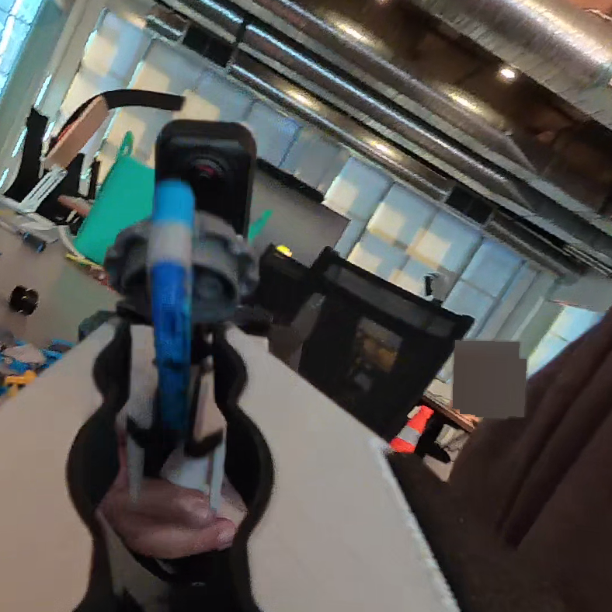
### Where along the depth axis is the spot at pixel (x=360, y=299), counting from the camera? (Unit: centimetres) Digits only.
166.5

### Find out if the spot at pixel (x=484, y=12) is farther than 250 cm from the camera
yep

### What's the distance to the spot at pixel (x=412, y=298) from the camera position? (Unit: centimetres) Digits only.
162.5

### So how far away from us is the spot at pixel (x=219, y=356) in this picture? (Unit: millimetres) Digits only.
129

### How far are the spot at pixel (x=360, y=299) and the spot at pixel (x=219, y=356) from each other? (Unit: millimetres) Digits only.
1541

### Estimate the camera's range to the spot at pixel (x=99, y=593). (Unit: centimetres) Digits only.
6.5

